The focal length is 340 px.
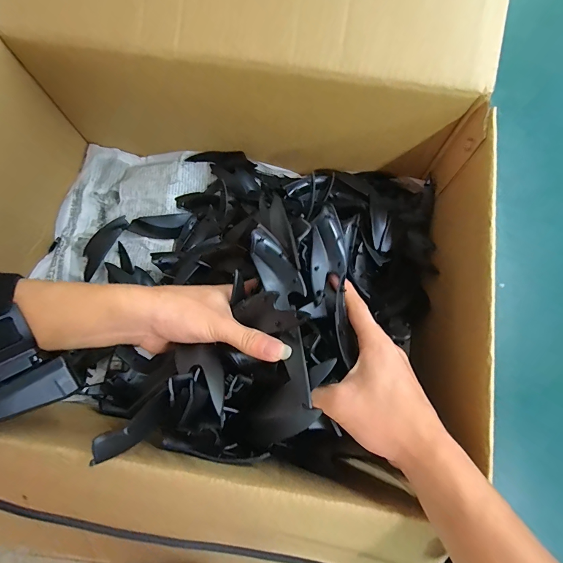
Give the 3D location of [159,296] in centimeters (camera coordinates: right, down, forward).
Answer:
(-9.7, 1.2, 26.8)

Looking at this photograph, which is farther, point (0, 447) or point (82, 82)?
point (82, 82)

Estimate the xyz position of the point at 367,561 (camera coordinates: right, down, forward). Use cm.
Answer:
(6.5, 20.9, 25.1)

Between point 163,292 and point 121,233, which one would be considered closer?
point 163,292

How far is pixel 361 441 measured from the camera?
0.760ft

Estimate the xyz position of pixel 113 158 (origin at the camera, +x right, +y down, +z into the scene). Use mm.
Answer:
(-247, -181, 495)

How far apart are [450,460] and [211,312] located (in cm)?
19.1

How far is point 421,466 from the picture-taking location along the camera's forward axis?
0.209 metres

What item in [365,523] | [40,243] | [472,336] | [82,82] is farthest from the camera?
[40,243]

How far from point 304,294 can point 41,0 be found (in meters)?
0.370

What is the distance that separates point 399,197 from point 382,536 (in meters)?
0.382

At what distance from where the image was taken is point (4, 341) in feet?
0.760

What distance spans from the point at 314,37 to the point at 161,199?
0.917ft

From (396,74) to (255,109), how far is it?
14.9 cm

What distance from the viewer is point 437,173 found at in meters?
0.415

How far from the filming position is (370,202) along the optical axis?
16.26 inches

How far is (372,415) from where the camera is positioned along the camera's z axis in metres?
0.228

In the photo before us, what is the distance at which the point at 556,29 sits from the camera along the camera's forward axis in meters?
0.605

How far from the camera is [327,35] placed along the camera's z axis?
32.0cm

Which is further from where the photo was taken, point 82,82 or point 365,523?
point 82,82

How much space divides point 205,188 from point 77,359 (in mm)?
283

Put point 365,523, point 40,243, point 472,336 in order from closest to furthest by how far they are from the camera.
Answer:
point 365,523, point 472,336, point 40,243

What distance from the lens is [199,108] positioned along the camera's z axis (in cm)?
39.4
